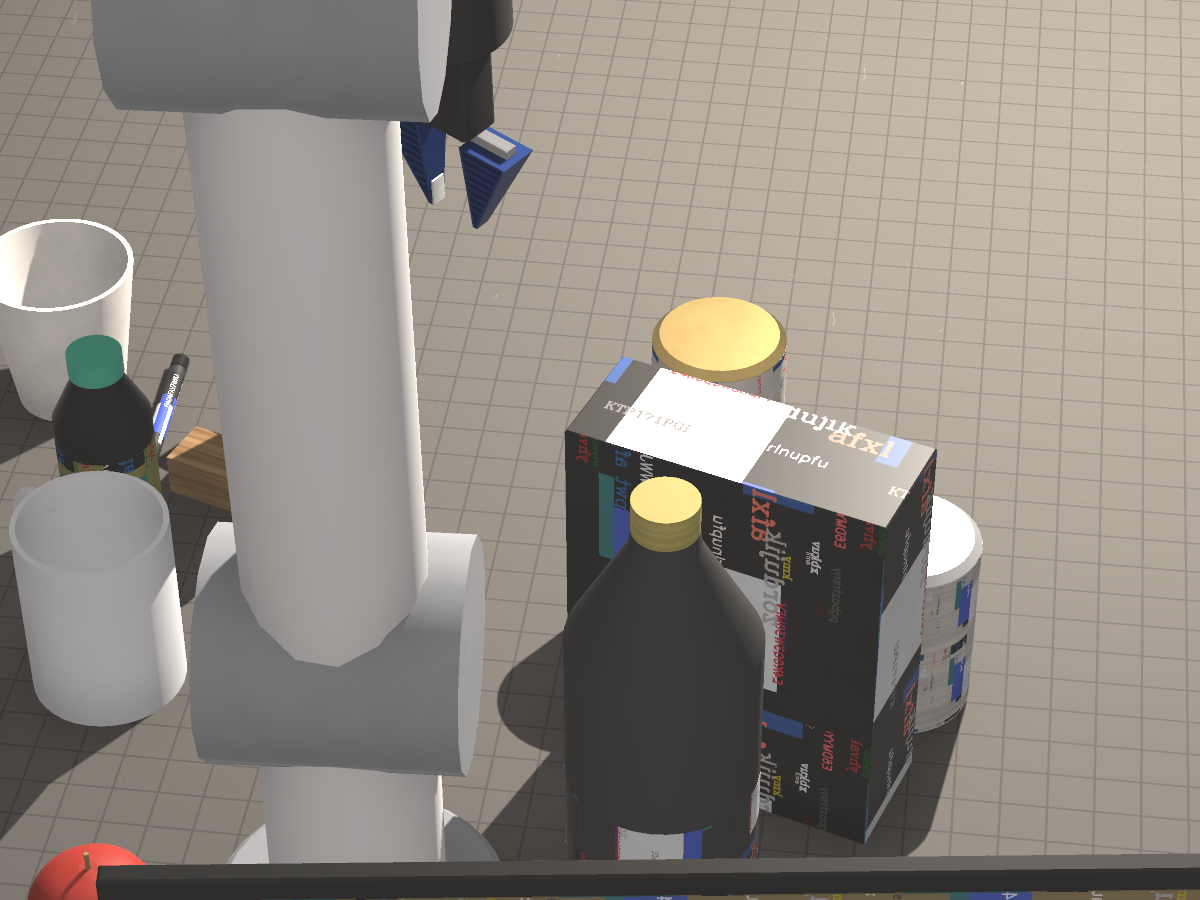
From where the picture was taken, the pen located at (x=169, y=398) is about 1.9 m away.
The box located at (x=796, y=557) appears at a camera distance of 1.5 m.
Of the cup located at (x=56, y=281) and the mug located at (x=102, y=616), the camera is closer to the mug.
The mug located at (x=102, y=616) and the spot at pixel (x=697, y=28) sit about 0.7 m from each other.
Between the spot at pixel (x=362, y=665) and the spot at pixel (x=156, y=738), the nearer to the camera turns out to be the spot at pixel (x=362, y=665).
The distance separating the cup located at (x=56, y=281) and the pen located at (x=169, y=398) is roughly 0.1 m.
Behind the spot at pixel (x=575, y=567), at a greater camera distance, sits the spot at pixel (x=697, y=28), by 0.6 m.
